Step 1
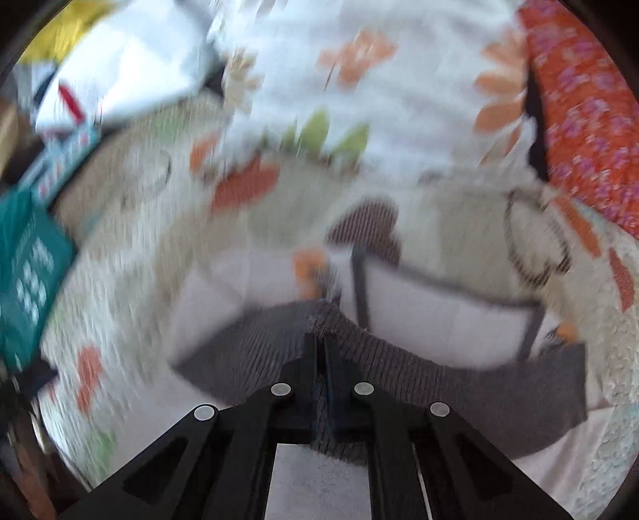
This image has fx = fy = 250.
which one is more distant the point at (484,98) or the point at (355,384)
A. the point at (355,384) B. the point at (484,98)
B
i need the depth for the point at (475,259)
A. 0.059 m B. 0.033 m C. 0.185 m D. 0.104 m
C
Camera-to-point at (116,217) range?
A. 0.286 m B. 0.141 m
A
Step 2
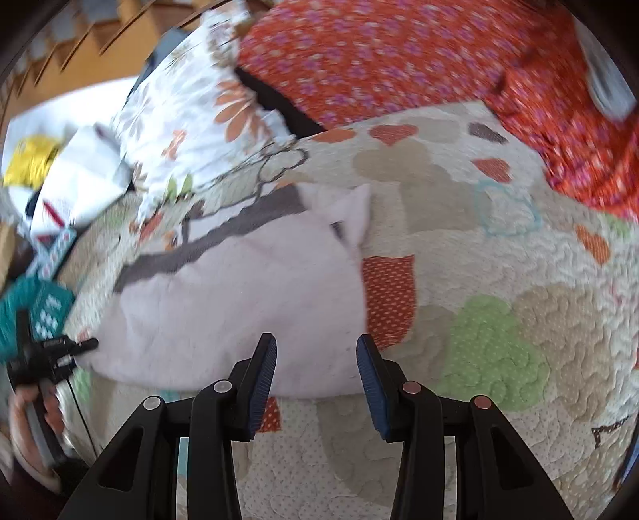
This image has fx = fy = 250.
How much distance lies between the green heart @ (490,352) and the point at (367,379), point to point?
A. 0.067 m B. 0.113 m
B
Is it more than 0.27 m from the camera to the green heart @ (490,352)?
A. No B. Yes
A
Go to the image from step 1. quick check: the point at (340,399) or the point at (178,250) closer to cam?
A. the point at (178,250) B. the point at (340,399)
B
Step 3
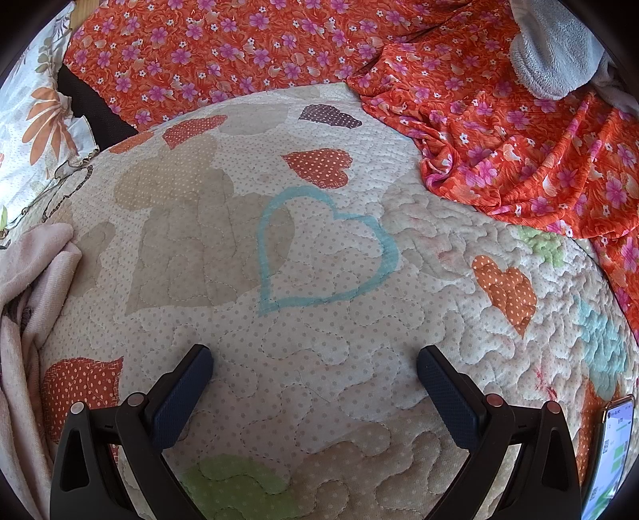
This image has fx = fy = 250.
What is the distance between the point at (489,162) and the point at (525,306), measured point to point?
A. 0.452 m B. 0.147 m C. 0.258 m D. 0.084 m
B
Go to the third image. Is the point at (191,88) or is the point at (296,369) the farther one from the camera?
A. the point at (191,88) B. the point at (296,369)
A
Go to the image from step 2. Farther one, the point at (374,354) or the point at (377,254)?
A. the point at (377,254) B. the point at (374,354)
A
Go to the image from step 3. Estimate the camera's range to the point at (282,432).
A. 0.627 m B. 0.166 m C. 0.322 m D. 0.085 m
D
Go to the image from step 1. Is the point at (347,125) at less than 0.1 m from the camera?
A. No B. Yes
A
